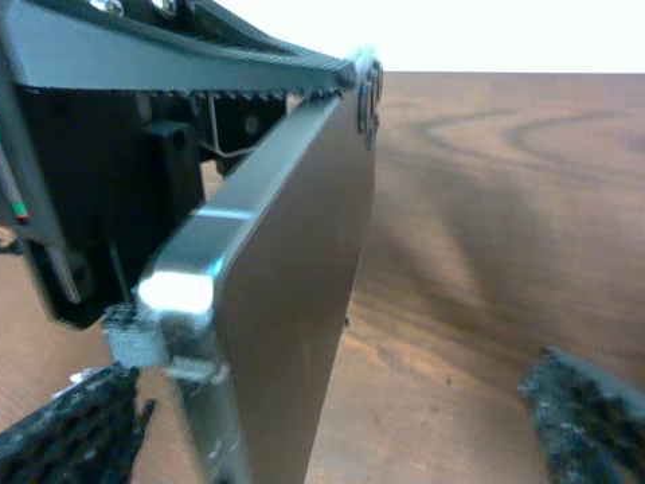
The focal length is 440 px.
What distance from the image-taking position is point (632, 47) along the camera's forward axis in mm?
390

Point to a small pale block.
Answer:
[139, 342]

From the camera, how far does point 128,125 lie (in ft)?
0.454

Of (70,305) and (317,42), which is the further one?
(317,42)

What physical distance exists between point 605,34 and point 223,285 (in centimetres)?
46.5

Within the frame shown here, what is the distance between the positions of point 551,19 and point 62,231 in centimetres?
44.1

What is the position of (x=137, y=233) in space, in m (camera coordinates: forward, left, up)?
(0.153, 0.065, 0.003)

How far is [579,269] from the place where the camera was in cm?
31.3

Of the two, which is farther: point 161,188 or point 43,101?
point 161,188

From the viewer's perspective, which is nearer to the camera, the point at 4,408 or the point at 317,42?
the point at 4,408

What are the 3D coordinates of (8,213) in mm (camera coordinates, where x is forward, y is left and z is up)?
(132, 96, 9)

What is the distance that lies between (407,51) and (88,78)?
1.451ft

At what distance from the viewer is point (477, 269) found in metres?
0.335

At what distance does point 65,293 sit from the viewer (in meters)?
0.146

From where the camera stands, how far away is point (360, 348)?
12.69 inches

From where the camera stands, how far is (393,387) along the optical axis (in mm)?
300

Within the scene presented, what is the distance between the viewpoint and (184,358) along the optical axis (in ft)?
0.207

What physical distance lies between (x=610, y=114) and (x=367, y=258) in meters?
0.257
